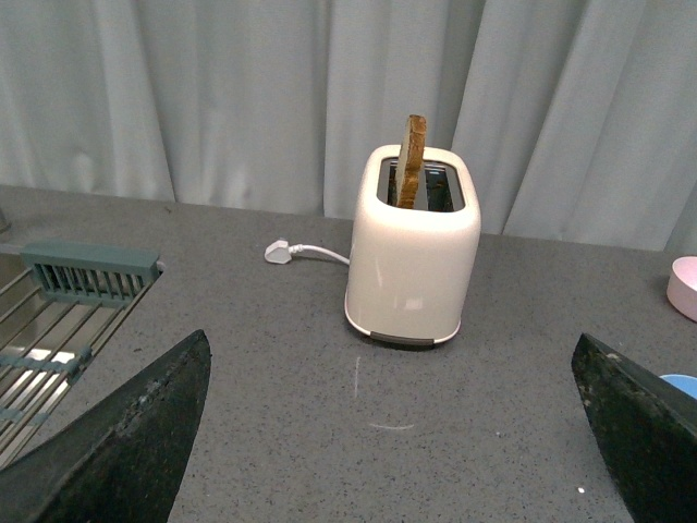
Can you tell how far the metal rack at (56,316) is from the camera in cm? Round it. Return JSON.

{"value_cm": 59}

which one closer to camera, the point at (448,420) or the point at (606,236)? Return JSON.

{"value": "point at (448,420)"}

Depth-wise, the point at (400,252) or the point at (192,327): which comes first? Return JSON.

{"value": "point at (400,252)"}

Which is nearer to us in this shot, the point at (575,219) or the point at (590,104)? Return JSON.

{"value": "point at (590,104)"}

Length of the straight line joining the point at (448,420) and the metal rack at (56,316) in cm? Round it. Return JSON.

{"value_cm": 53}

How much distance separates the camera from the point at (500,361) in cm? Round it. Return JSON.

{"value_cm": 49}

